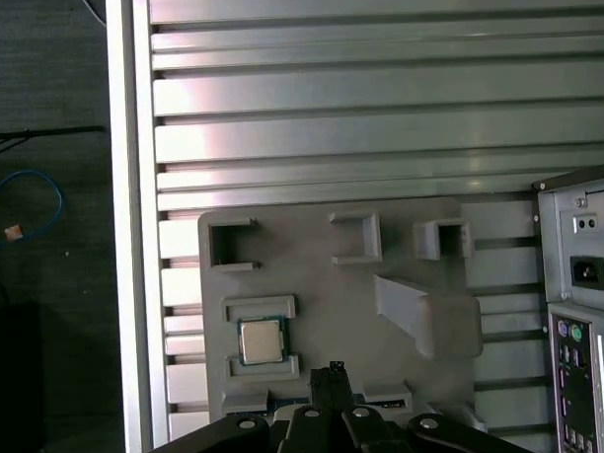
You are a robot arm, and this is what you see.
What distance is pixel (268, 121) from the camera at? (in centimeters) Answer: 33 centimetres.
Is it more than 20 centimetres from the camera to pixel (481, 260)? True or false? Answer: True.
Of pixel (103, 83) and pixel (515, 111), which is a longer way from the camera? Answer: Pixel (103, 83).
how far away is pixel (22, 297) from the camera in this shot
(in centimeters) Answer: 116 centimetres.
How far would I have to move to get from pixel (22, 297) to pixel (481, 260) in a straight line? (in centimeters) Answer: 131 centimetres.
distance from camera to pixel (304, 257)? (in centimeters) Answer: 32 centimetres.
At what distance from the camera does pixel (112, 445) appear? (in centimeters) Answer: 114 centimetres.
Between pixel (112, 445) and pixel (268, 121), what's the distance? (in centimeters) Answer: 122 centimetres.
